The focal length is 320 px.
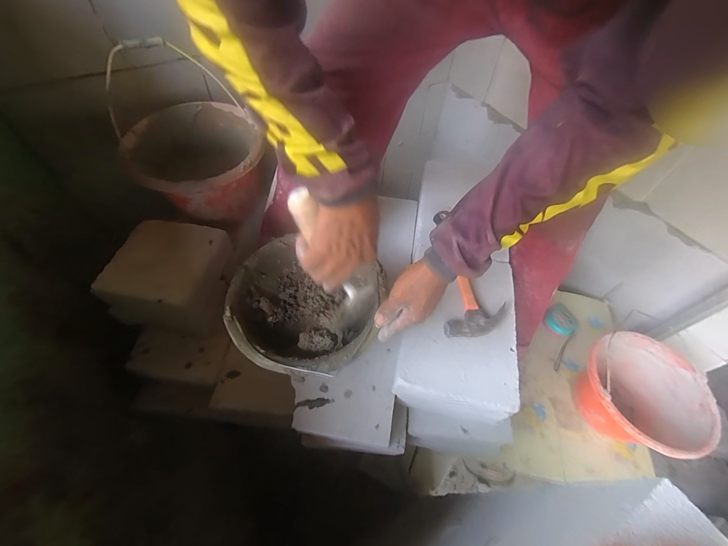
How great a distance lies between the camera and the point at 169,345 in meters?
0.704

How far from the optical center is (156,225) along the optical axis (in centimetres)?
69.9

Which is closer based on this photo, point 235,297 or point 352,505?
point 235,297

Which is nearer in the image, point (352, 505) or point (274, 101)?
point (274, 101)

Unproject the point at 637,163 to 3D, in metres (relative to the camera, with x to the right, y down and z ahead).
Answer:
(0.233, -0.094, 0.268)

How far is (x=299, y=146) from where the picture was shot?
29.5 cm

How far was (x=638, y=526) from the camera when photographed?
0.855 ft

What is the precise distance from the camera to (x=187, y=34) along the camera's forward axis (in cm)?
71.0

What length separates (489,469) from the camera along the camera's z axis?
4.370 feet

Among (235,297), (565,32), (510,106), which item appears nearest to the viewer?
(565,32)

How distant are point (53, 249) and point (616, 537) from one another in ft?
3.144

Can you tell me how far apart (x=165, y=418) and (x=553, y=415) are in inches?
38.54

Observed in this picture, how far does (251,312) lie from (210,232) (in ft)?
0.905

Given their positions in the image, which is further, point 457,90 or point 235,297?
point 457,90

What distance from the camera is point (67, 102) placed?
0.808 meters

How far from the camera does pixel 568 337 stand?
0.897 m

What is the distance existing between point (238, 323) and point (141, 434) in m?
0.486

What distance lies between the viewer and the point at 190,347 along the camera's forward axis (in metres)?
0.703

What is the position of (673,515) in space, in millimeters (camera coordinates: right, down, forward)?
(268, 211, 273)

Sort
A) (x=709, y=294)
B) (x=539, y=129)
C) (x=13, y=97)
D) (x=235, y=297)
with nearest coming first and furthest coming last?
(x=539, y=129)
(x=235, y=297)
(x=13, y=97)
(x=709, y=294)

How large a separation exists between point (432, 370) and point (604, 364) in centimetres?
43.7

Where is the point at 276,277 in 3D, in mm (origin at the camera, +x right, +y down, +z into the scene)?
(-158, 8, 573)

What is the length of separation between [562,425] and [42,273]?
1.157 m
